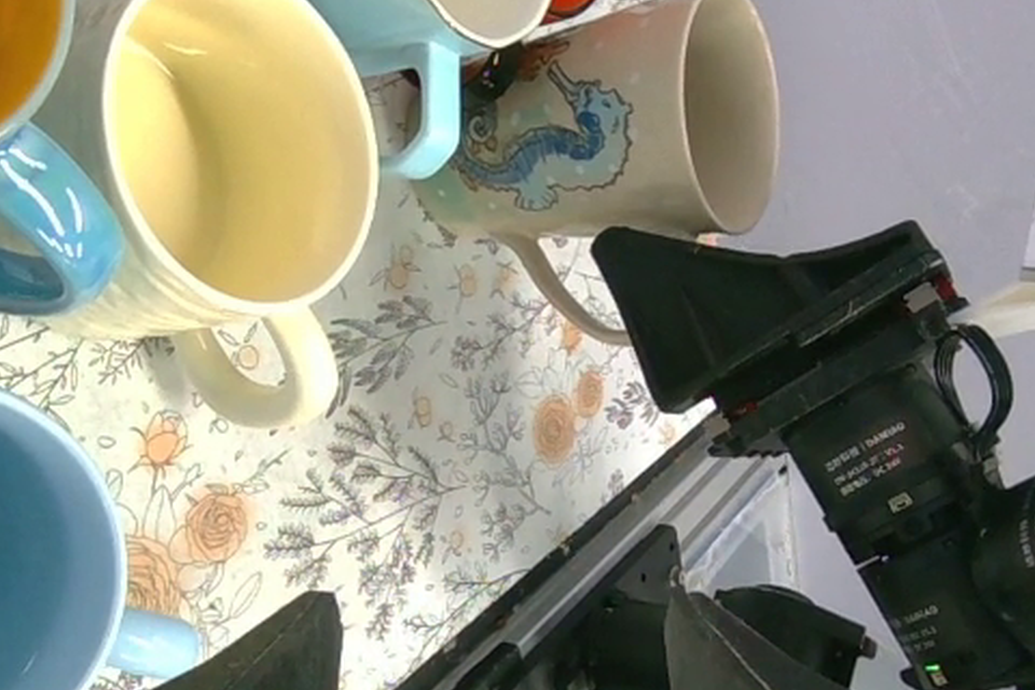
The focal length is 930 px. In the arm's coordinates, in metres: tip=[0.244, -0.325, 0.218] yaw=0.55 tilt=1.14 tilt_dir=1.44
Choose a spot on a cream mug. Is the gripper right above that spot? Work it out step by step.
Cream mug: at (628, 132)
Spot straight below the gripper: (82, 530)
Error right in the image ≈ 0.185 m
Error up in the image ≈ 0.128 m
Image right, in the arm's axes = (cos(yaw), sin(yaw)) = (cos(0.55), sin(0.55)) = (0.853, 0.523)
Image up, in the arm's axes = (-sin(yaw), cos(yaw)) = (-0.523, 0.853)
Move = error right · image right + error up · image up = 0.185 · (0.853, 0.523) + 0.128 · (-0.523, 0.853) = (0.091, 0.206) m
Goal = tip + move = (0.244, -0.325) + (0.091, 0.206) = (0.335, -0.119) m
Length of the move = √(0.091² + 0.206²) = 0.225 m
Lined up (within 0.02 m)? 0.225 ≥ 0.02, so no
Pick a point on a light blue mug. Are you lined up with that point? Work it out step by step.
Light blue mug: at (425, 9)
Spot straight below the gripper: (82, 530)
Error right in the image ≈ 0.085 m
Error up in the image ≈ 0.141 m
Image right, in the arm's axes = (cos(yaw), sin(yaw)) = (cos(0.55), sin(0.55)) = (0.853, 0.523)
Image up, in the arm's axes = (-sin(yaw), cos(yaw)) = (-0.523, 0.853)
Move = error right · image right + error up · image up = 0.085 · (0.853, 0.523) + 0.141 · (-0.523, 0.853) = (-0.001, 0.165) m
Goal = tip + move = (0.244, -0.325) + (-0.001, 0.165) = (0.243, -0.160) m
Length of the move = √((-0.001)² + 0.165²) = 0.165 m
Lined up (within 0.02 m)? 0.165 ≥ 0.02, so no
